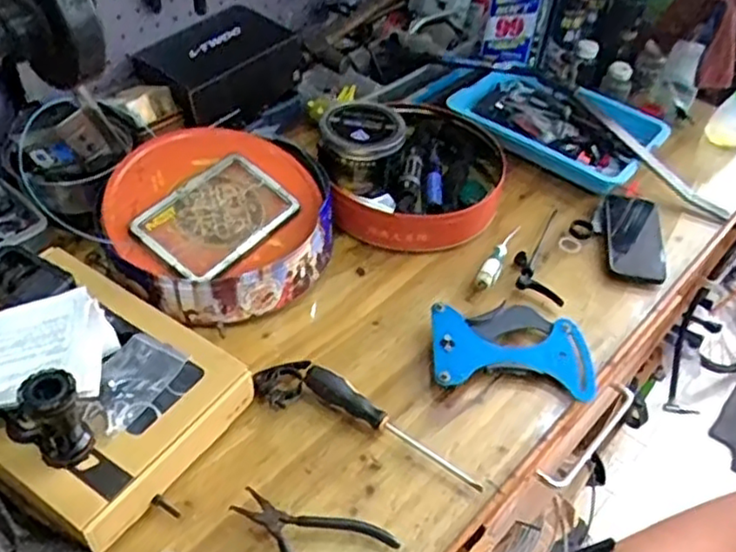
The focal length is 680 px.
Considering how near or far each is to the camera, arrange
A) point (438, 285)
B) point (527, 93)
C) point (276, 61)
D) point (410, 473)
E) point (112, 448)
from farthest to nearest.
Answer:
point (527, 93), point (276, 61), point (438, 285), point (410, 473), point (112, 448)

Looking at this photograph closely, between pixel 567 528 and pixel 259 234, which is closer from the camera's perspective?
pixel 259 234

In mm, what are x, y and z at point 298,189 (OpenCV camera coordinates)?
(-92, -115, 912)

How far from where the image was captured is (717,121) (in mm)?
1225

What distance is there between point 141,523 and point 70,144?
50.0 centimetres

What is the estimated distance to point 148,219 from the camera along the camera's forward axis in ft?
2.766

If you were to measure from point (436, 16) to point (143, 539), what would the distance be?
3.279 feet

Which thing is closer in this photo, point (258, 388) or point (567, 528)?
point (258, 388)

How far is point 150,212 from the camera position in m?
0.858

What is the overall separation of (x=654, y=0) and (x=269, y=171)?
686 millimetres

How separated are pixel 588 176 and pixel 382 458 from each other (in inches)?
24.09

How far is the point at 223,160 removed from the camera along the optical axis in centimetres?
91.2

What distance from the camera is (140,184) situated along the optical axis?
873mm

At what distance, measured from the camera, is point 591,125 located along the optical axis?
1.133m

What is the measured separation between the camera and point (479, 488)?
27.93 inches

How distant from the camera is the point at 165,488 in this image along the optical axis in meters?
0.676

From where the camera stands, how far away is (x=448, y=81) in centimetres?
116.6

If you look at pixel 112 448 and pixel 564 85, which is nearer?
pixel 112 448

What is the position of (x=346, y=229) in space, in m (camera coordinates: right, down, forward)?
(-0.030, -0.065, 0.957)

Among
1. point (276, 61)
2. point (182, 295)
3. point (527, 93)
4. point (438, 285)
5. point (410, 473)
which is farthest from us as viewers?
point (527, 93)

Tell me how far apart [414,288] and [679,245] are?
451mm

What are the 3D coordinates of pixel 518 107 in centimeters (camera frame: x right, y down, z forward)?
(26.3, -29.3, 119.1)

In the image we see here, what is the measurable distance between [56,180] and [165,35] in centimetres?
27.2
